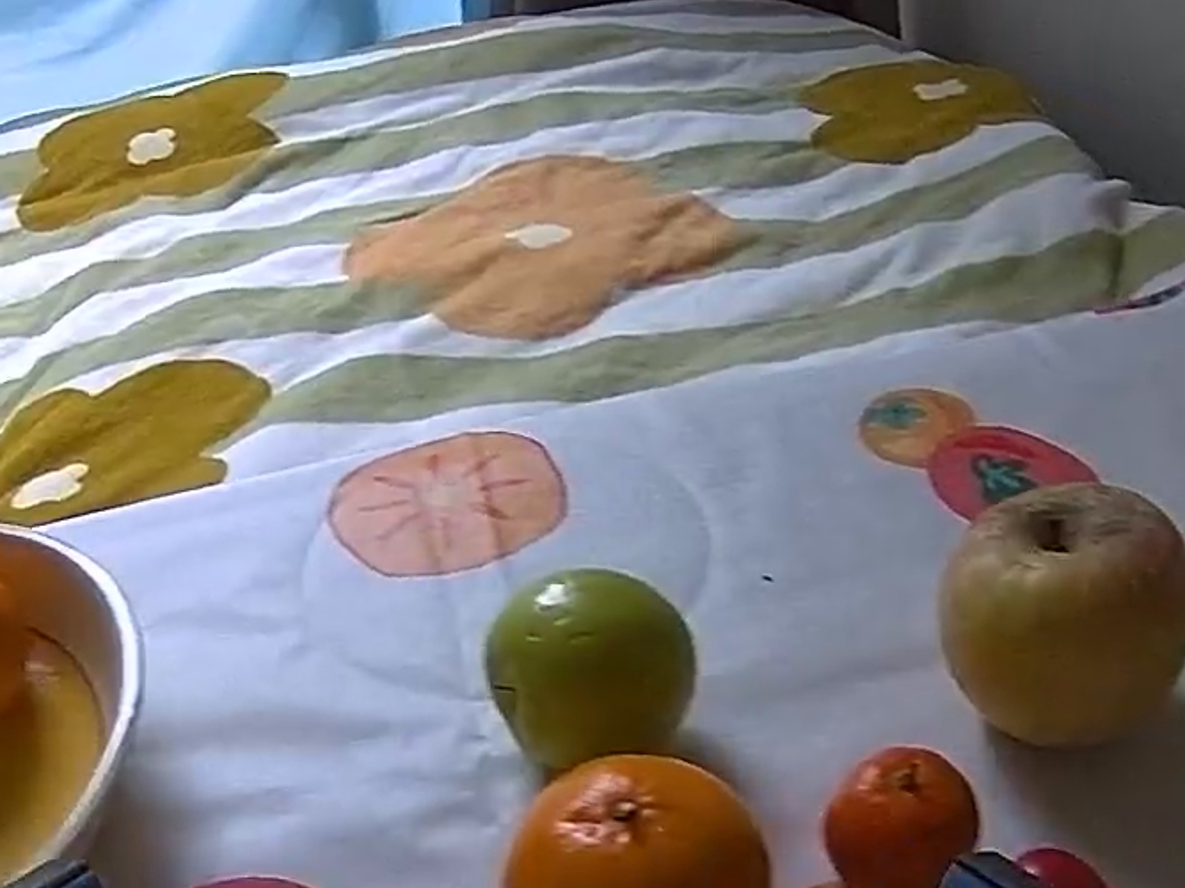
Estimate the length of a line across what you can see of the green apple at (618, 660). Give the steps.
Physical span ≈ 5.4 cm
Edge pixels: (489, 687), (695, 645)
Span in the image = sqrt((695 - 489)^2 + (687 - 645)^2) = 210 px
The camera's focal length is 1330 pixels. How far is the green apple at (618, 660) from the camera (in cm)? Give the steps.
Distance from the camera = focal length * physical span / span in the image = 1330 * 5.4 / 210 = 34.2 cm
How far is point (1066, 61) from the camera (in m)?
1.22
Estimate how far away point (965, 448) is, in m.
0.45
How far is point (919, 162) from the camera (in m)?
1.00
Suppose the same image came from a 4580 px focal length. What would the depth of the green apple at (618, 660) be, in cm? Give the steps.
Distance from the camera = focal length * physical span / span in the image = 4580 * 5.4 / 210 = 117.8 cm
